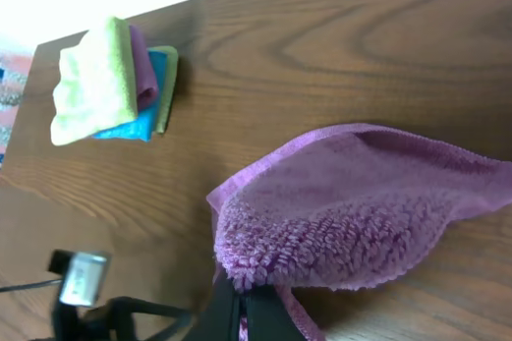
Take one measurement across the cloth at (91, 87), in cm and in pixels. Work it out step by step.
Actual size ~ 12.9 cm
Edge pixels: (89, 31), (94, 132)
Size in pixels = sqrt((94 - 89)**2 + (132 - 31)**2) = 101 px
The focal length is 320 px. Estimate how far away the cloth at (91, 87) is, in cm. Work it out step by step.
Distance = focal length * actual size / size in pixels = 320 * 12.9 / 101 = 40.9 cm
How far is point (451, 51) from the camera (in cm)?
25.9
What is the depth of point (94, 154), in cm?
53.4
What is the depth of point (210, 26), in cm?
43.4
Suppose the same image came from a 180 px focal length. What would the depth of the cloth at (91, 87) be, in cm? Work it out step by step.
Distance = focal length * actual size / size in pixels = 180 * 12.9 / 101 = 23.0 cm
